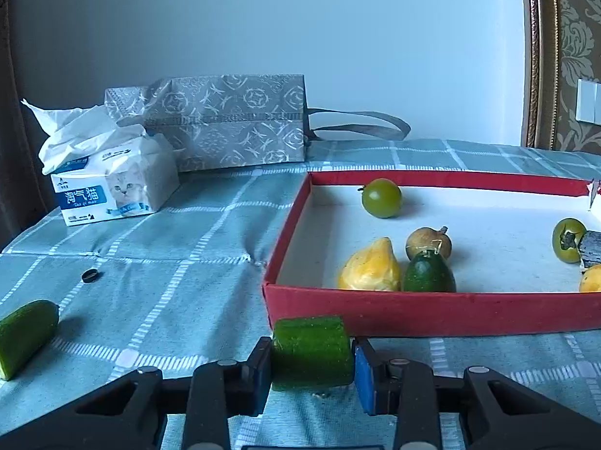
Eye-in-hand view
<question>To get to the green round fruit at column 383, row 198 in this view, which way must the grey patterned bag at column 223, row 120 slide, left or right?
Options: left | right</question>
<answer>right</answer>
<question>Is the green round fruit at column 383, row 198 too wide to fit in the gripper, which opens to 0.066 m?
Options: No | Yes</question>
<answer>No</answer>
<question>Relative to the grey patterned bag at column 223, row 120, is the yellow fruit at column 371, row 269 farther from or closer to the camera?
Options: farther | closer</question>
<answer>closer</answer>
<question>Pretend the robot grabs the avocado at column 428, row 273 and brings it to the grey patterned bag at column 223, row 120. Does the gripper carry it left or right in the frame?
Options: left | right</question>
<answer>left</answer>
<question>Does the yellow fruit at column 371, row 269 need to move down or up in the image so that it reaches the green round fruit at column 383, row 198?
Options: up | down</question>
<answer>up</answer>
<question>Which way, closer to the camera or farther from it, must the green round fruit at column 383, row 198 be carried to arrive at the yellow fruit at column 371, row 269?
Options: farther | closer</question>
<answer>closer</answer>
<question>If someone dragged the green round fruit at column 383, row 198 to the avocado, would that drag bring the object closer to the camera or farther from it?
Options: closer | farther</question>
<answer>closer</answer>
